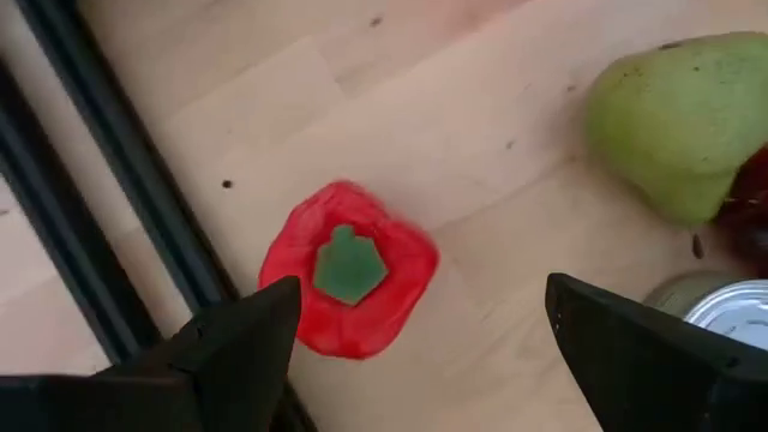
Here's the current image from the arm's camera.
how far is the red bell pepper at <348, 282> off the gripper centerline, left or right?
It's 25 mm to the left.

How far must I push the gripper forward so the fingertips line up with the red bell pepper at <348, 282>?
Approximately 36 mm.

